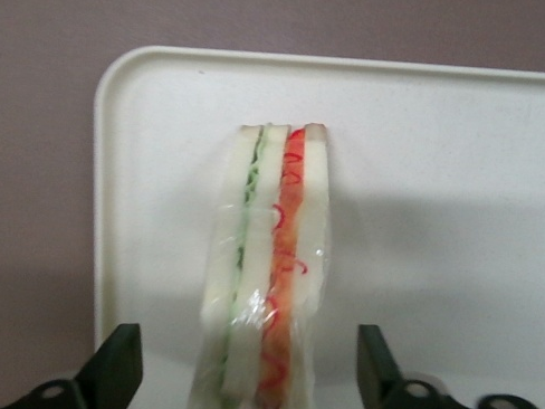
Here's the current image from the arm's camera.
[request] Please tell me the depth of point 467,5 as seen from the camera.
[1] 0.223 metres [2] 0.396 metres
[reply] 1
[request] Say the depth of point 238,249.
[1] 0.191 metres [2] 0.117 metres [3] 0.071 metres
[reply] 1
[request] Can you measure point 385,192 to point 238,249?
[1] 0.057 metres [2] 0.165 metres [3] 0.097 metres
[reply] 3
